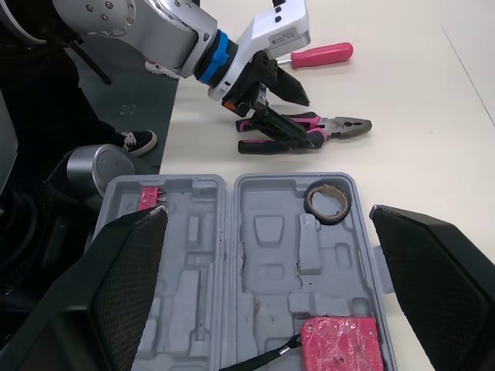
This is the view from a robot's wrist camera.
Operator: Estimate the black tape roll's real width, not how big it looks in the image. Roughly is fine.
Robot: 4 cm.
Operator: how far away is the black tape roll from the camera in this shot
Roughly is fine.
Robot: 30 cm.
